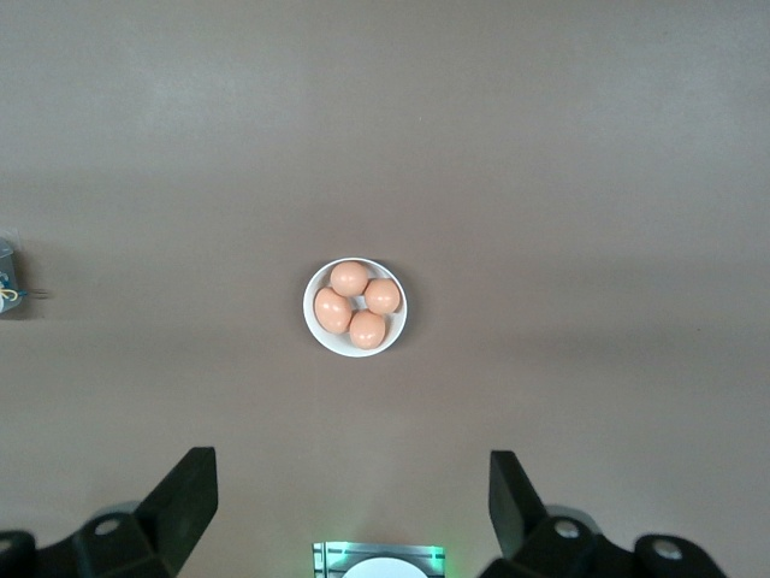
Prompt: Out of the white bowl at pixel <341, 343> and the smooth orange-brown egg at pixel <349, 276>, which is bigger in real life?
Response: The white bowl

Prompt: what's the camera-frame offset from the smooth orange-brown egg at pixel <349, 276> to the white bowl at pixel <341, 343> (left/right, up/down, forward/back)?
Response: Left by 0.013 metres / down by 0.079 metres / forward by 0.039 metres

